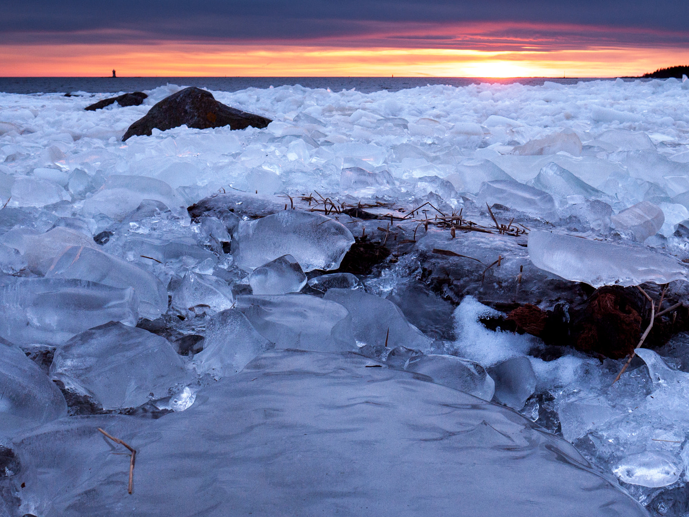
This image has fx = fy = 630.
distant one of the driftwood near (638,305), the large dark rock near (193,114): large dark rock
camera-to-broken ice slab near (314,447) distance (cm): 85
